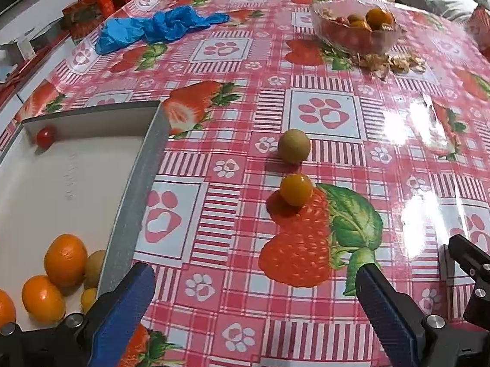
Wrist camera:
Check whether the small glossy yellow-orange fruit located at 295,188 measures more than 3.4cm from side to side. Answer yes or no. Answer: no
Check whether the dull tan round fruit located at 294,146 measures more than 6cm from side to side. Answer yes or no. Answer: no
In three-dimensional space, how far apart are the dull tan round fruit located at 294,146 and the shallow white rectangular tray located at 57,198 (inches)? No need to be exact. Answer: approx 9in
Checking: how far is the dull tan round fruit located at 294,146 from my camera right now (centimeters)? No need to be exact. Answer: About 20cm from the camera.
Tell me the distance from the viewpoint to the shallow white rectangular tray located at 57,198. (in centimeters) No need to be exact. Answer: Its depth is about 20cm.
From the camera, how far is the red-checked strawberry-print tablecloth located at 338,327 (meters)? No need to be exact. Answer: Close to 0.14m.
